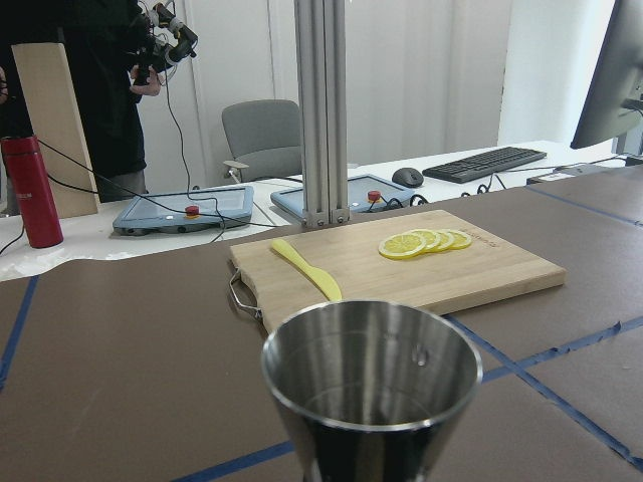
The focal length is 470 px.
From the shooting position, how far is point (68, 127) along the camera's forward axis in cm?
108.1

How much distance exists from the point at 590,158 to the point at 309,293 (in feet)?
4.419

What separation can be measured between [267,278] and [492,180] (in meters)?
0.960

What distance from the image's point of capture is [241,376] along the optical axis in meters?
0.394

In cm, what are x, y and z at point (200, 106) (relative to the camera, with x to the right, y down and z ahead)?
(-62.7, -70.5, 240.8)

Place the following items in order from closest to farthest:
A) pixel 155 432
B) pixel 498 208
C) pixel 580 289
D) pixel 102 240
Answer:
pixel 155 432
pixel 580 289
pixel 498 208
pixel 102 240

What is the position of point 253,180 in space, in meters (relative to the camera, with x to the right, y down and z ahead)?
(-0.332, -0.307, 2.263)

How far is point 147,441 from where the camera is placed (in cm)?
33.2

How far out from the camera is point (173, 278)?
1.873 ft

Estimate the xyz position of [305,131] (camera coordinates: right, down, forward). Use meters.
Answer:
(-0.022, -0.156, 0.648)

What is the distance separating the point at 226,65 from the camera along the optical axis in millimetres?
2394

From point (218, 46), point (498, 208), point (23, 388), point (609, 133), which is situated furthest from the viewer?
point (218, 46)

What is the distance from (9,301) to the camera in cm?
53.5

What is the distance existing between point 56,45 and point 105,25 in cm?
11.4

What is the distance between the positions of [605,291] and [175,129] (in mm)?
2259

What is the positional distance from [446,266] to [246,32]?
7.259 ft

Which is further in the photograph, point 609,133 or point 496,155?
point 496,155

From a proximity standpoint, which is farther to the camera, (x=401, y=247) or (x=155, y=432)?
(x=401, y=247)

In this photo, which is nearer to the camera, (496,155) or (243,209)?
(243,209)

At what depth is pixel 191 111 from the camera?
2397 millimetres

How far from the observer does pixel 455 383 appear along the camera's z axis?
0.212 meters

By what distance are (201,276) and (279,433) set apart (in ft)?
0.927

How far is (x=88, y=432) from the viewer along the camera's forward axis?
0.342 metres
